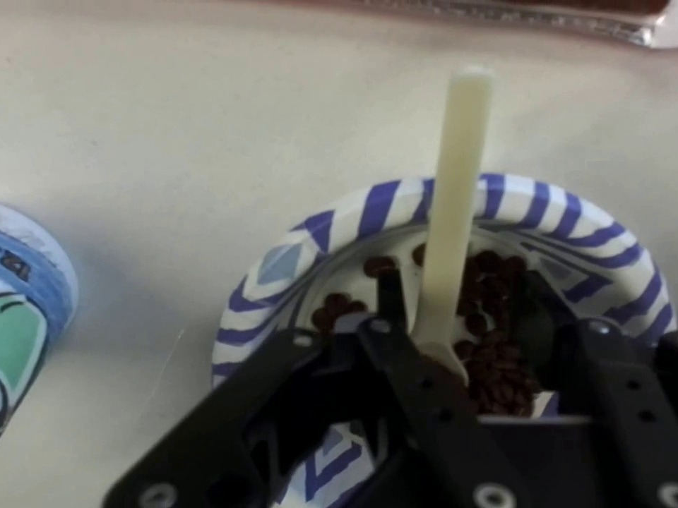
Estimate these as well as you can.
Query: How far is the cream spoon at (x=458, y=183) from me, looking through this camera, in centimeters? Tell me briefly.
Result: It's about 13.0 cm away.
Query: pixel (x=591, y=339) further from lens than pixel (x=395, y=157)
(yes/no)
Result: No.
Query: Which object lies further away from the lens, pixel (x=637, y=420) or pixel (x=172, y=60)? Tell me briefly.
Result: The more distant is pixel (x=172, y=60).
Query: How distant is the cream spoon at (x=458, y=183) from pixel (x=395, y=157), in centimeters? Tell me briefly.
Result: Roughly 4.2 cm in a straight line.
